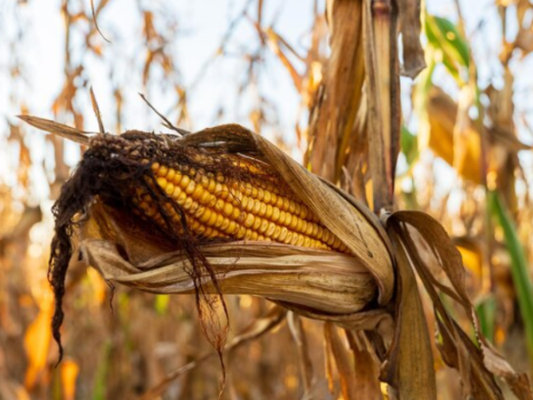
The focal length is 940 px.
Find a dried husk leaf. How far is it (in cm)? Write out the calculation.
Location: (250, 256)
Edges: (85, 224), (389, 259)
Apparent size = √((389 - 85)² + (259 - 224)²) = 306 px
Real size ≈ 19.1 cm
Depth = focal length × real size / apparent size = 940 × 19.1 / 306 = 58.7 cm
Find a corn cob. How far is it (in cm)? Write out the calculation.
Location: (235, 209)
Edges: (138, 189), (346, 248)
Apparent size = √((346 - 138)² + (248 - 189)²) = 216 px
Real size ≈ 13.0 cm
Depth = focal length × real size / apparent size = 940 × 13.0 / 216 = 56.6 cm
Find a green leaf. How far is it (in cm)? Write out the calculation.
Location: (449, 46)
Edges: (431, 15), (466, 80)
Apparent size = √((466 - 431)² + (80 - 15)²) = 74 px
Real size ≈ 8.7 cm
Depth = focal length × real size / apparent size = 940 × 8.7 / 74 = 110.5 cm
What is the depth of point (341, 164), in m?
0.754
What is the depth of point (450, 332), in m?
0.686
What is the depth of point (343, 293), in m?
0.616
